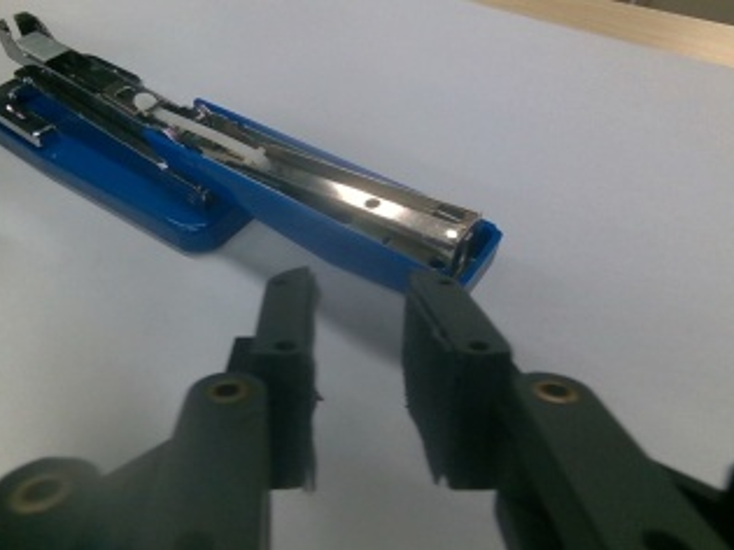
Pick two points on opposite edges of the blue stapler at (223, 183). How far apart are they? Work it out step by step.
Real size ≈ 4.6 cm
Opposite edges: (194, 250), (251, 122)
Size in the image = sqrt((251 - 194)^2 + (250 - 122)^2) = 140 px
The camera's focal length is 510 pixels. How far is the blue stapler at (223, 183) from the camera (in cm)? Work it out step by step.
Distance from the camera = focal length * real size / size in the image = 510 * 4.6 / 140 = 16.8 cm
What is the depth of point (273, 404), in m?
0.075
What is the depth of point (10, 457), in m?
0.131
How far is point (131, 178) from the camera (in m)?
0.183
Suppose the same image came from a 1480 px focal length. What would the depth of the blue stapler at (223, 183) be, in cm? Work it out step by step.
Distance from the camera = focal length * real size / size in the image = 1480 * 4.6 / 140 = 48.6 cm
